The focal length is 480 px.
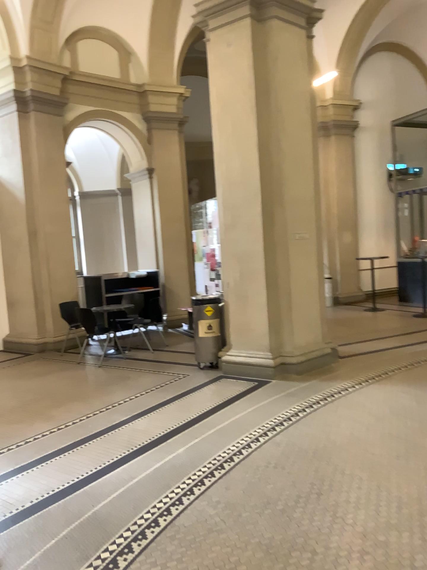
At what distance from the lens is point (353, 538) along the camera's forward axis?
238cm

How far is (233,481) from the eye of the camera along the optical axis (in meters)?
3.04

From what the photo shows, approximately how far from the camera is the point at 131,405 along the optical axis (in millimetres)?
4703

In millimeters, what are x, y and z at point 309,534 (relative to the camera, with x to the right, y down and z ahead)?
(486, 1286, 2445)

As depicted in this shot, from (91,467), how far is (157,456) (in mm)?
475

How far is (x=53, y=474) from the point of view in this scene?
331 cm

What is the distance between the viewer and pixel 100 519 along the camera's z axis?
2.71m

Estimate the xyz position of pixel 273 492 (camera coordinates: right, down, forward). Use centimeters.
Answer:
(36, 126, 288)

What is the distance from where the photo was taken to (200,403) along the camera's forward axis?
464 centimetres

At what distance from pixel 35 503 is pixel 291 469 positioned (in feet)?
5.33

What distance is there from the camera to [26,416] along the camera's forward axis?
457 cm

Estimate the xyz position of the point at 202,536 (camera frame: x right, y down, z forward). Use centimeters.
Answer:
(-6, 132, 248)

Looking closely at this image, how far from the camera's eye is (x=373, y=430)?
12.2 feet

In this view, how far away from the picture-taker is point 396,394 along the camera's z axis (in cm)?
447
